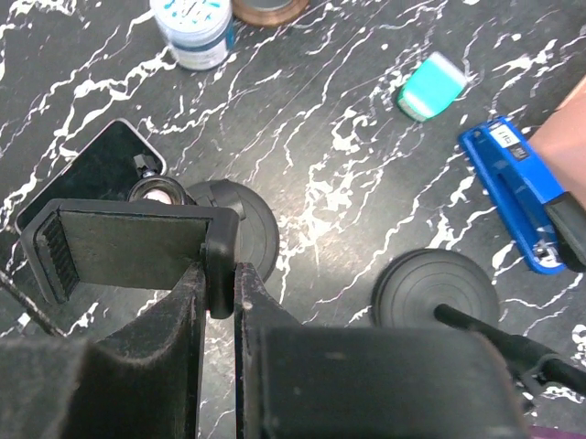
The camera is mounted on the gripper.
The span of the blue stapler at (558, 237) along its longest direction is 14 centimetres.
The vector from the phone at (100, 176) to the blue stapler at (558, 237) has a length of 40 centimetres.
